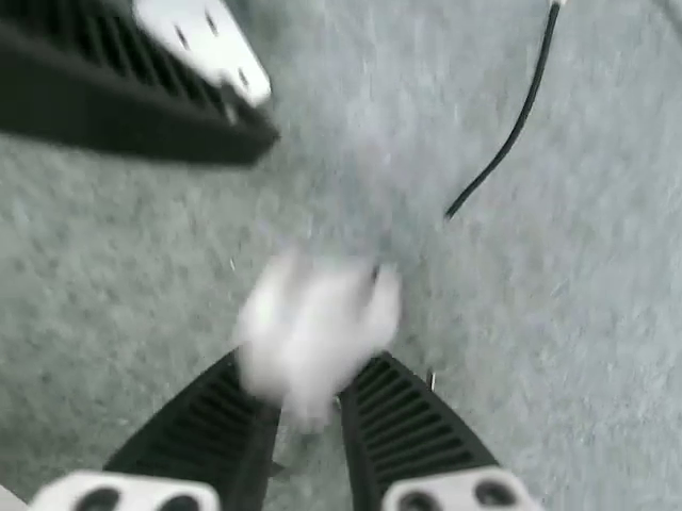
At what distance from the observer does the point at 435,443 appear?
0.288 feet

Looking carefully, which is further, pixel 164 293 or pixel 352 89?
pixel 352 89

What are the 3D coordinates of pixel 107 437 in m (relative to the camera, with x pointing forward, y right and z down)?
(0.194, -0.098, 0.073)

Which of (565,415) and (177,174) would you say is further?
(565,415)

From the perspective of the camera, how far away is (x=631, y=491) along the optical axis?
1.215 ft

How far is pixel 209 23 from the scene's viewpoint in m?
0.174

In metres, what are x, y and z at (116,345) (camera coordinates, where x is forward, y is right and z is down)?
(0.193, -0.094, 0.036)

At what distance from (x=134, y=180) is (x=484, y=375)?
0.213 metres

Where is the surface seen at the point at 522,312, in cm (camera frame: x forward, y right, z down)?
(28.7, 10.2, 3.4)

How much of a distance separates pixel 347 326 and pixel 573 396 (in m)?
0.269

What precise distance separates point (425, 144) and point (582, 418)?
224 mm

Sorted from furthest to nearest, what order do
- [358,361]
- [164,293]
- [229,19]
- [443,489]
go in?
1. [164,293]
2. [229,19]
3. [358,361]
4. [443,489]

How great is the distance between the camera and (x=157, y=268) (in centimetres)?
19.6

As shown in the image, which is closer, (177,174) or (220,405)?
(220,405)

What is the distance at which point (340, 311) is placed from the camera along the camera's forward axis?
11.2 centimetres

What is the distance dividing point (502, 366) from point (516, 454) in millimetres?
64

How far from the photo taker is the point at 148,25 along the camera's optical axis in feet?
0.548

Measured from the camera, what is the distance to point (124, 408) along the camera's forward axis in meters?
0.196

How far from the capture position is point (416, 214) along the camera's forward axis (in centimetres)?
24.5

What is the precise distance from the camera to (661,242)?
332 millimetres

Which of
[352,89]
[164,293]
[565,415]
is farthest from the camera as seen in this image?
[565,415]

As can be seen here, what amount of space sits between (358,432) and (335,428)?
0.158 metres

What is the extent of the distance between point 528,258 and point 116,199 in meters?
0.218
